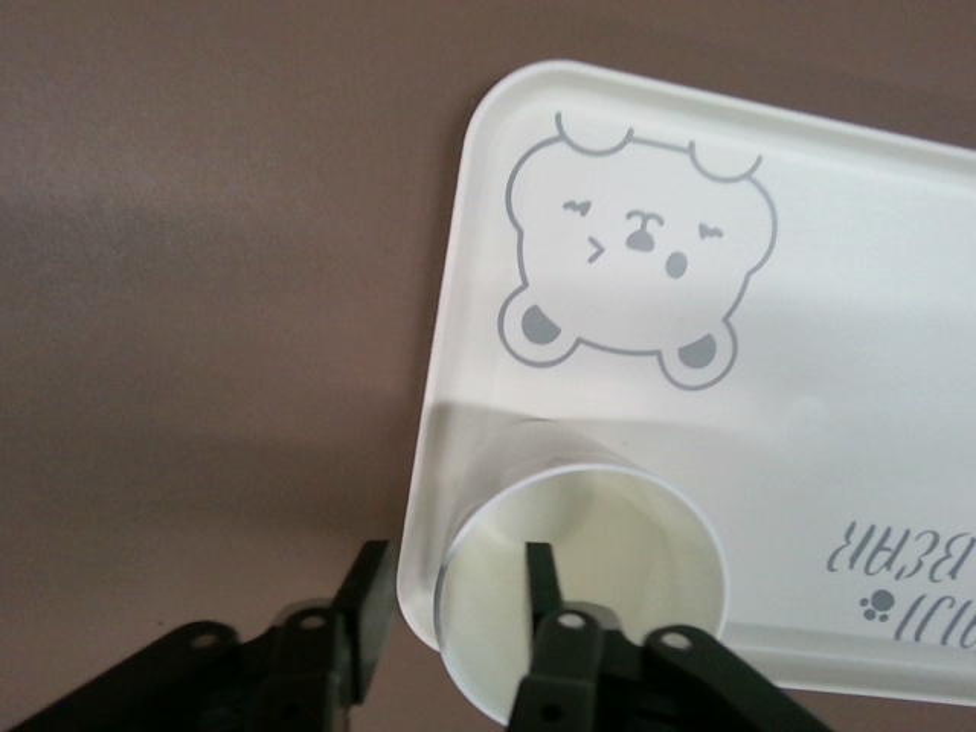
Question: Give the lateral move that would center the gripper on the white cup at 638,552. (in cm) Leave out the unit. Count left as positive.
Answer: -6

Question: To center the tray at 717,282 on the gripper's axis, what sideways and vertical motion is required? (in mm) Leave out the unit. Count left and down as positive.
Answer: [-94, -91]

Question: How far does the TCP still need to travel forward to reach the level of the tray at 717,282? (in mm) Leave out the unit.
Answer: 65

